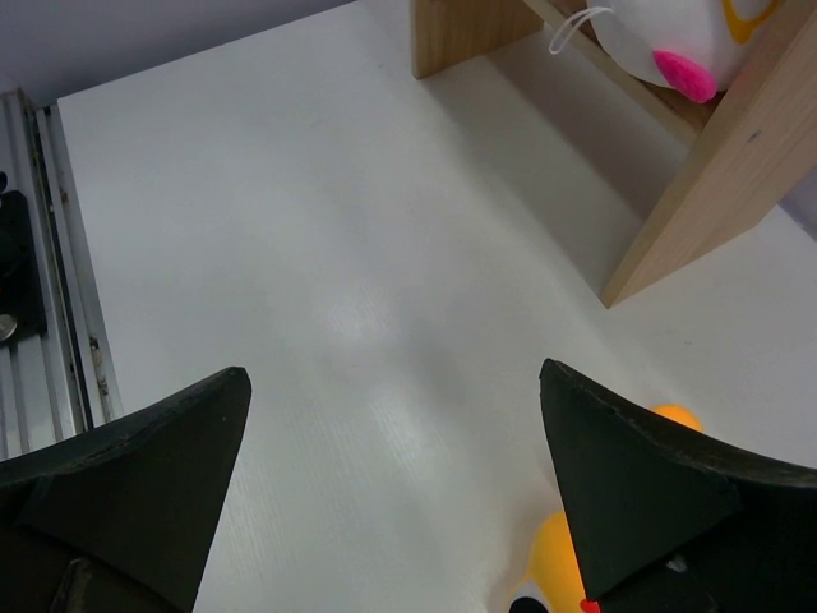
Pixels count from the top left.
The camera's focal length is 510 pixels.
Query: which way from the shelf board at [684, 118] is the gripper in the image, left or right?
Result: left
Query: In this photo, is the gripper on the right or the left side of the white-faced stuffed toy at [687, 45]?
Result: left
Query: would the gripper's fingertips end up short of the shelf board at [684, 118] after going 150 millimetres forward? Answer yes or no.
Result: yes
